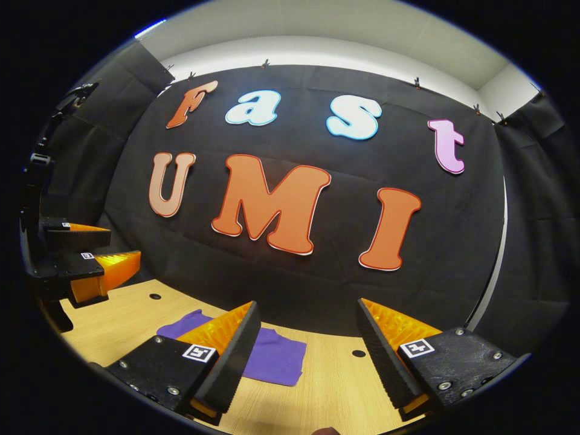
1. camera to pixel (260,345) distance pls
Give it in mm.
210mm
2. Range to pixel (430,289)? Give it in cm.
22.7cm
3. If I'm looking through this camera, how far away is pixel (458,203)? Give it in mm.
208mm
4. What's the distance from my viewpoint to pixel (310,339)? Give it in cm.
24.7cm
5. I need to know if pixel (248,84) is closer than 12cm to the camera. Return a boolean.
false
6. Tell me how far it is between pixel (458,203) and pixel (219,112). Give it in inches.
16.6in
